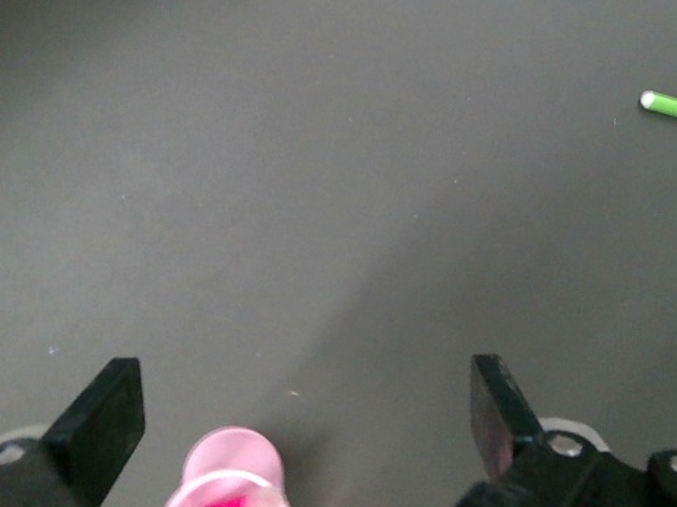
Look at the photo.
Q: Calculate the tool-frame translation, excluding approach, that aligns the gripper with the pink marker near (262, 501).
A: left by 4.8 cm, down by 18.9 cm
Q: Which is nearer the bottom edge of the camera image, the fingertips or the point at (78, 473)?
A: the point at (78, 473)
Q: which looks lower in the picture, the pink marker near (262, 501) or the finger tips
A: the pink marker near (262, 501)
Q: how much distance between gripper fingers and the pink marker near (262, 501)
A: 29.5 cm
